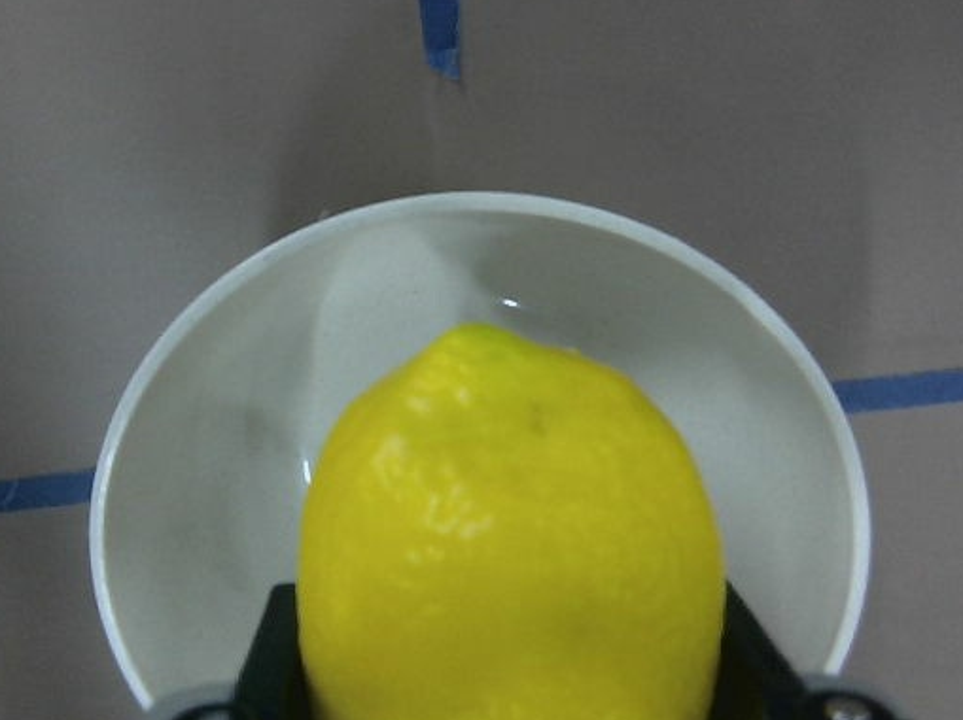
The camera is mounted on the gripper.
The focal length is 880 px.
To point right at the yellow lemon, the image-frame shift for the gripper is up.
The camera depth at the yellow lemon is 0.128 metres.
